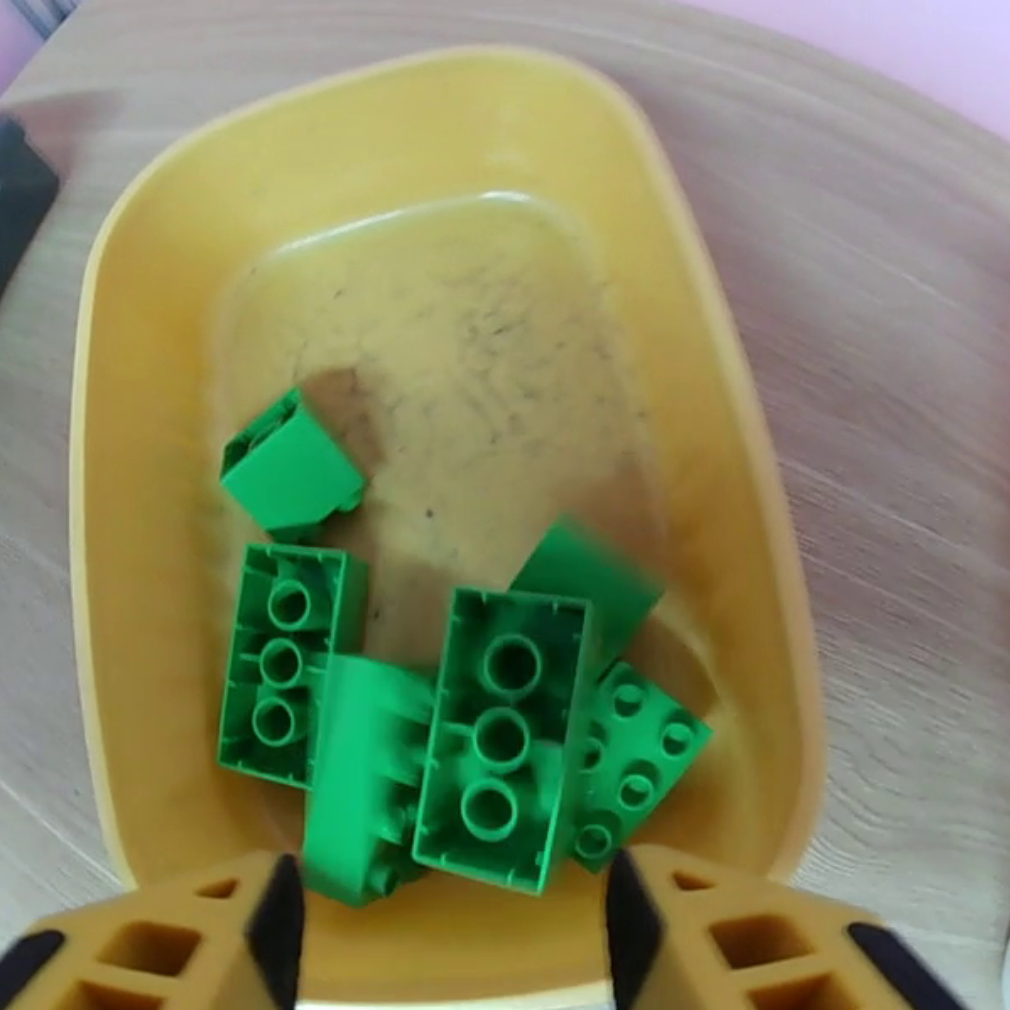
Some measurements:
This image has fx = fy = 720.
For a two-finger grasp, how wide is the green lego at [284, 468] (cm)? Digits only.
3.2
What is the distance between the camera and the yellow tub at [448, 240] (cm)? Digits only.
22.7
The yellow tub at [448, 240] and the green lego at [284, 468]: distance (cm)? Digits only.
9.9
